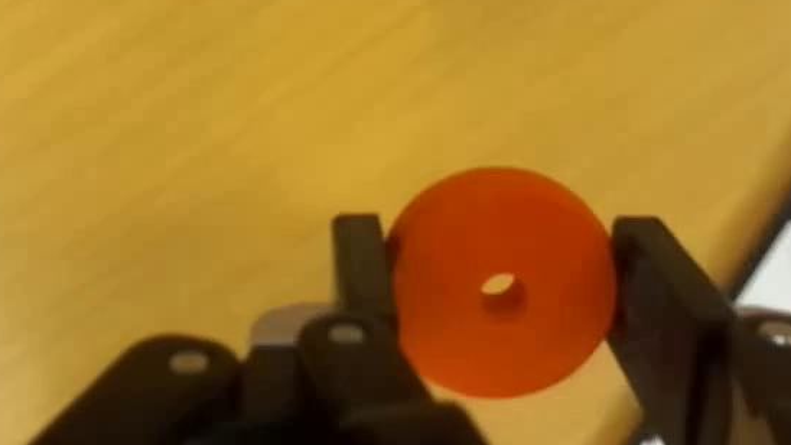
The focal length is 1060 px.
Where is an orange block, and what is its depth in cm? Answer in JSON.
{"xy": [500, 227], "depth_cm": 16.4}
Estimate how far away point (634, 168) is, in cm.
23.7
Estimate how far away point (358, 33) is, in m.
0.223
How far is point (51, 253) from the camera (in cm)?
23.5
